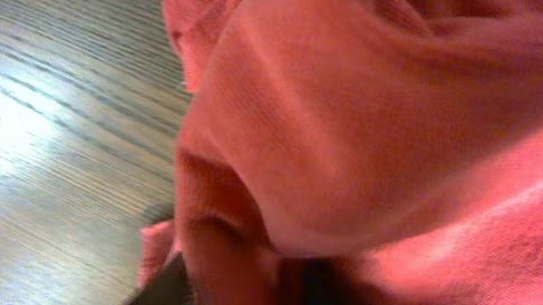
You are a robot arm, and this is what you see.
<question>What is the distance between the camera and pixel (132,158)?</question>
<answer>154 mm.</answer>
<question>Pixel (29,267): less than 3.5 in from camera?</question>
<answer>Nope.</answer>
